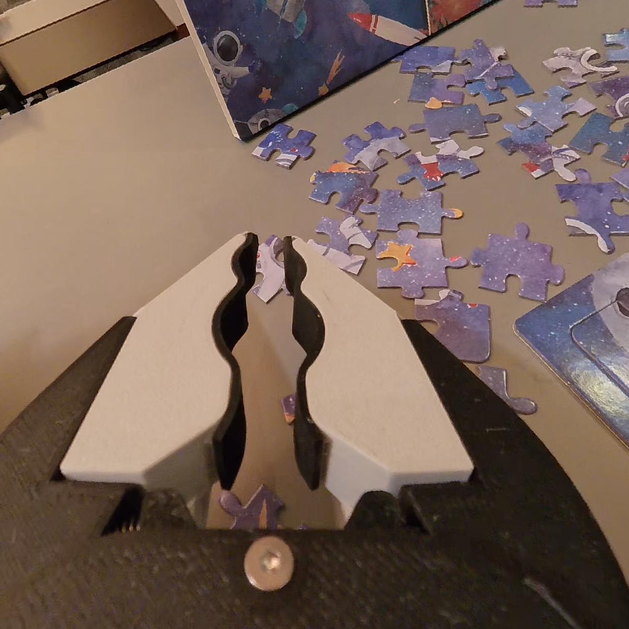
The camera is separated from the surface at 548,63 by 10.0 inches.
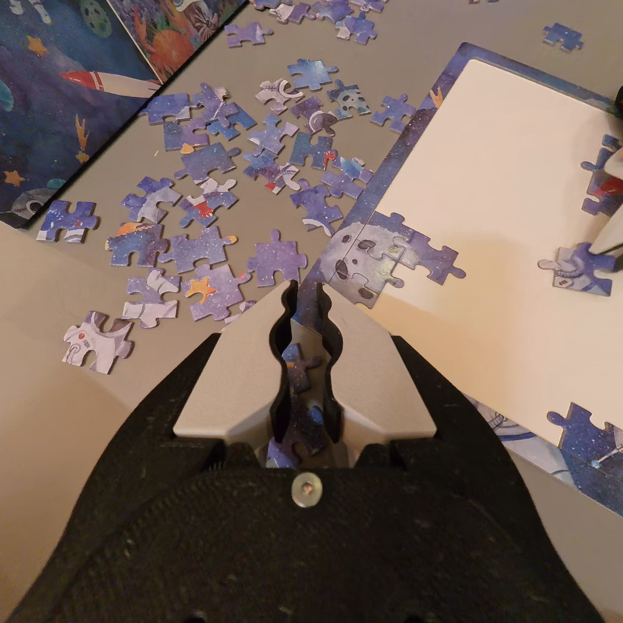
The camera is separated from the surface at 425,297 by 6.5 inches.
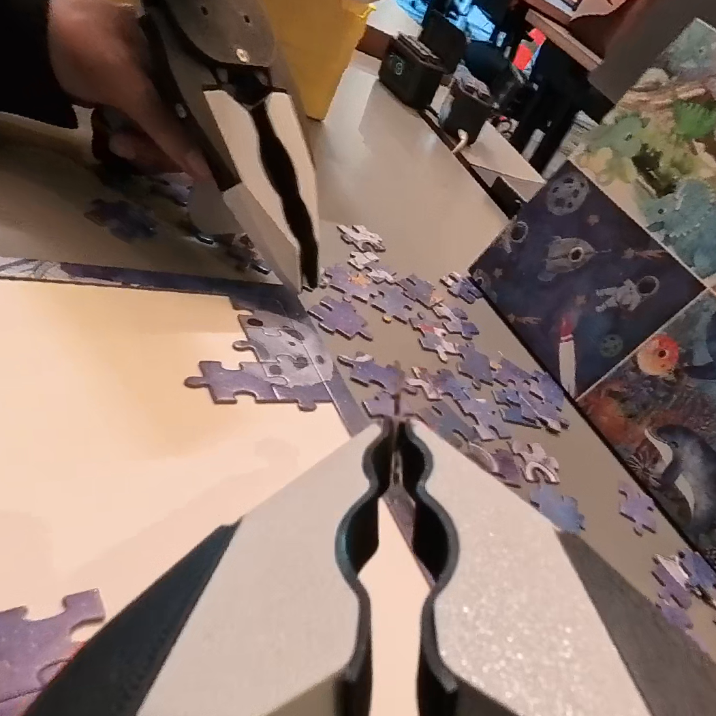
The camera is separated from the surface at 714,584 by 11.7 inches.
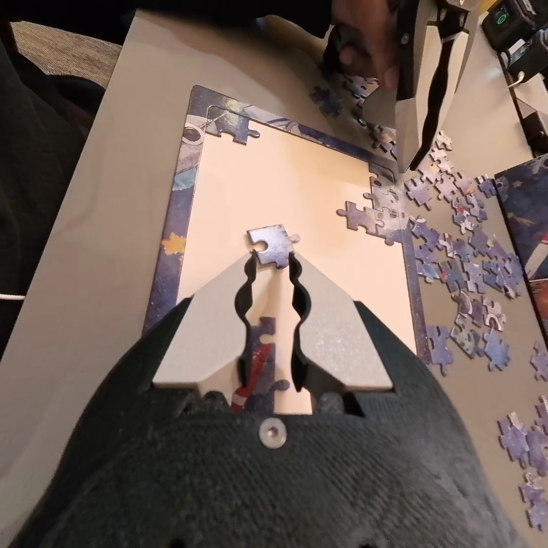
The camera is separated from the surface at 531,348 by 9.7 inches.
